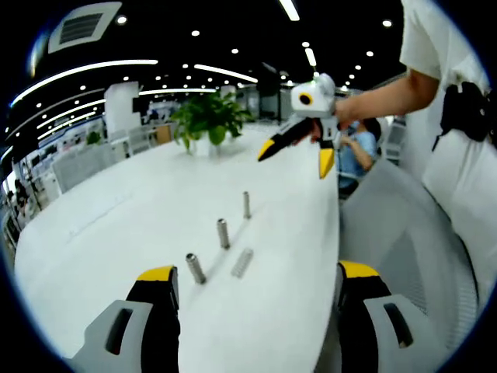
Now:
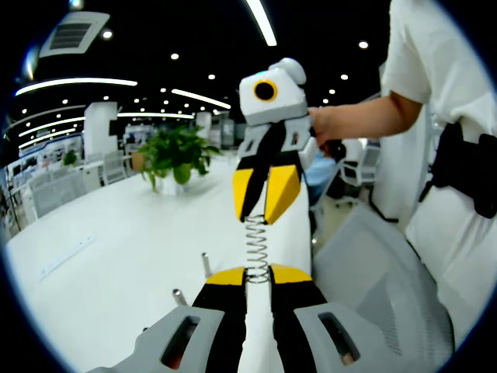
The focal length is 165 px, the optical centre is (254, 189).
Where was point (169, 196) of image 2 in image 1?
[203, 157]
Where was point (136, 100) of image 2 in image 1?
[157, 78]
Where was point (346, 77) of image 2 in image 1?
[372, 53]
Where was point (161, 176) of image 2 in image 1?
[196, 138]
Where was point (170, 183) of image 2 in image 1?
[204, 144]
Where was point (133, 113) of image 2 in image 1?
[155, 90]
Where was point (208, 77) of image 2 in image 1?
[231, 51]
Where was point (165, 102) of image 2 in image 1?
[188, 77]
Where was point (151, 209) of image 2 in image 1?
[186, 168]
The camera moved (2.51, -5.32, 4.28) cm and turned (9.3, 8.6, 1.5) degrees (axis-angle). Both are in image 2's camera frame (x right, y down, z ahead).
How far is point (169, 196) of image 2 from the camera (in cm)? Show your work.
Same point in image 1: (203, 157)
Lens distortion: too large to triangulate
Depth ≈ 64.9 cm
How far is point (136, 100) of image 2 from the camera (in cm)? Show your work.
Same point in image 1: (157, 78)
Lens distortion: too large to triangulate
Depth ≈ 406.6 cm
